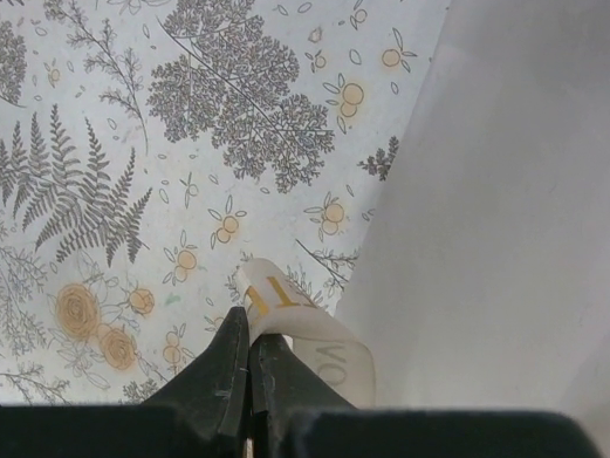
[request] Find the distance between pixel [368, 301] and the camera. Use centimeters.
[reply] around 26.2 cm
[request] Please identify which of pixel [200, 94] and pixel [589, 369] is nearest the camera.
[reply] pixel [589, 369]
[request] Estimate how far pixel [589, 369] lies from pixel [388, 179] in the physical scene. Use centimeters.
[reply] around 12.3 cm
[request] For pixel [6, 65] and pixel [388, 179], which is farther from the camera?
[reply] pixel [6, 65]
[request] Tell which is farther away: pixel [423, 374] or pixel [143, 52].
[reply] pixel [143, 52]
